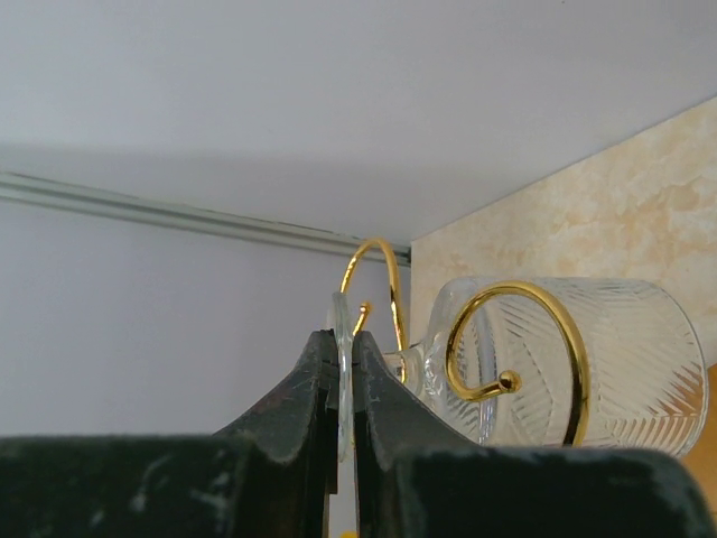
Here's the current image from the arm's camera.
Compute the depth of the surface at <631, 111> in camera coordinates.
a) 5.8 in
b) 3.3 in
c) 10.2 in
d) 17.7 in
d)

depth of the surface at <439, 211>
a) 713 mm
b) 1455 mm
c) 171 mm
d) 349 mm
a)

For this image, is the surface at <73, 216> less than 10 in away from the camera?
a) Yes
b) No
b)

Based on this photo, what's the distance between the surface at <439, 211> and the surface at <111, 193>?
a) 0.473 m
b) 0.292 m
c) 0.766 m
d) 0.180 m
a)

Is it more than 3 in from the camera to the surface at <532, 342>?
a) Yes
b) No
a)

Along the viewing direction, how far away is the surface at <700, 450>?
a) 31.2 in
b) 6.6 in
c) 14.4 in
c)

